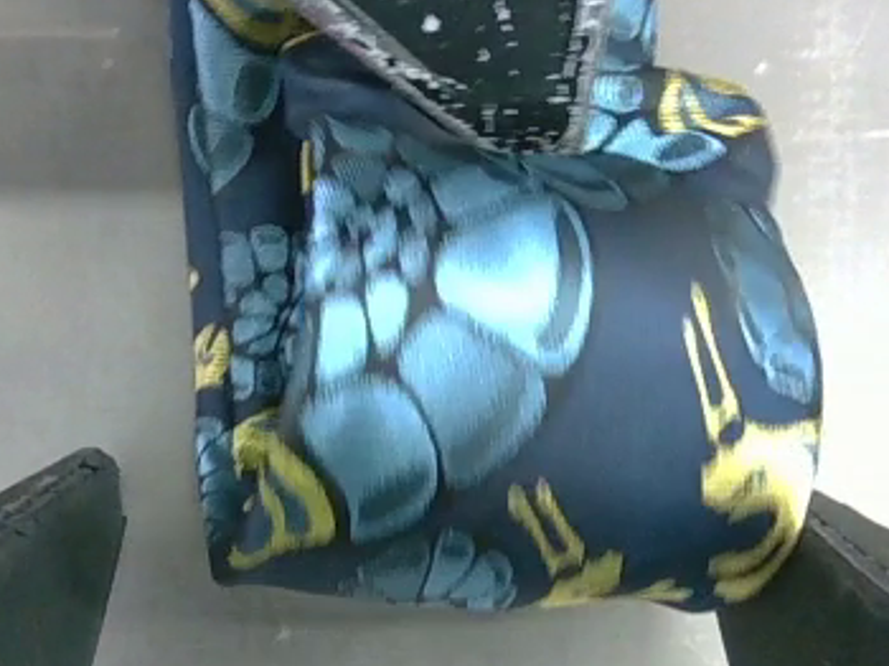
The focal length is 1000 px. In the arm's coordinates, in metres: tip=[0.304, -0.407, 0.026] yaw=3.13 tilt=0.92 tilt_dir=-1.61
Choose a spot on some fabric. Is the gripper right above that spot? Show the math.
Fabric: at (501, 380)
Going straight down, the gripper lands at: (405, 472)
Gap right in the image ≈ 0.009 m
Gap up in the image ≈ 0.013 m
Image right, in the arm's axes = (cos(yaw), sin(yaw)) = (cos(3.13), sin(3.13)) = (-1.000, 0.012)
Image up, in the arm's axes = (-sin(yaw), cos(yaw)) = (-0.012, -1.000)
Move = gap right × image right + gap up × image up = 0.009 × (-1.000, 0.012) + 0.013 × (-0.012, -1.000) = (-0.009, -0.013) m
Target = tip + move = (0.304, -0.407) + (-0.009, -0.013) = (0.295, -0.420) m
Distance to move = √((-0.009)² + (-0.013)²) = 0.016 m
Lined up (within 0.02 m)? 0.016 < 0.02, so yes
